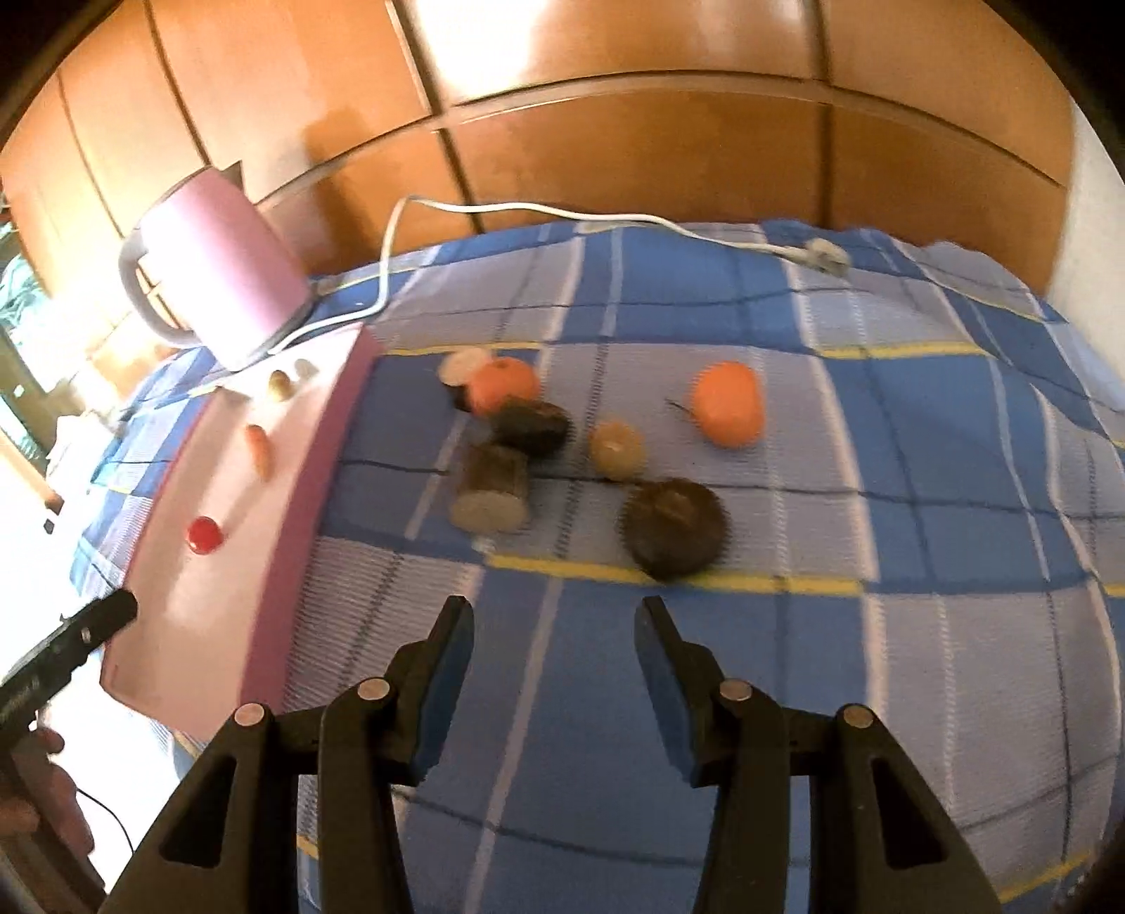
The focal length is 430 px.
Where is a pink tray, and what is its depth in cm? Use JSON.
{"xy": [204, 645], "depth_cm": 18.0}
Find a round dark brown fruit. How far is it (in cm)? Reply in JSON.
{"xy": [673, 522], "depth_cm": 15.7}
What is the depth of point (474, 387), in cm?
21.9
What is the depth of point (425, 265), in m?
0.40
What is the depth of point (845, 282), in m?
0.22
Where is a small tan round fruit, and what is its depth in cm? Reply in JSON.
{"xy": [619, 455], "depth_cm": 18.6}
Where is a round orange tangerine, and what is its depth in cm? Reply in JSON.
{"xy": [728, 408], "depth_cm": 17.5}
